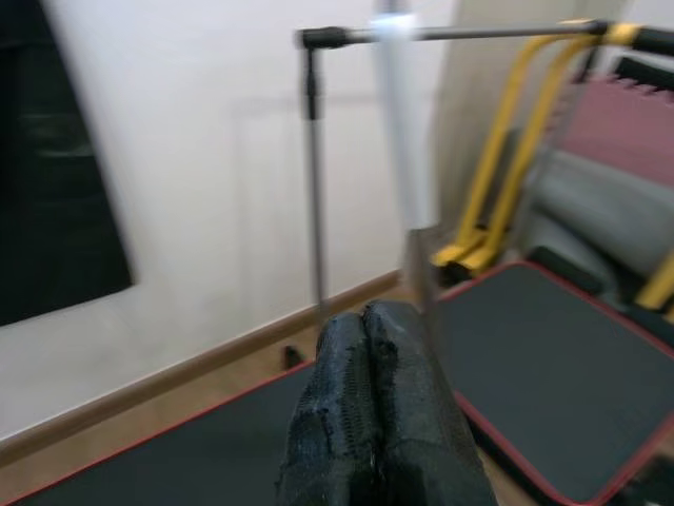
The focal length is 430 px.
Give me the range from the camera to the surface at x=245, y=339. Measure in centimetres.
103
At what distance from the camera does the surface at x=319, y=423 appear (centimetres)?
6
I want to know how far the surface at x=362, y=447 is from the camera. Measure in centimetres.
6
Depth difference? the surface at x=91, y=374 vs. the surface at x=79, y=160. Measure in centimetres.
28
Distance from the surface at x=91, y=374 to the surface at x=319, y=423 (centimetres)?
90
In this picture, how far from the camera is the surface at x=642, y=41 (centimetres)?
87
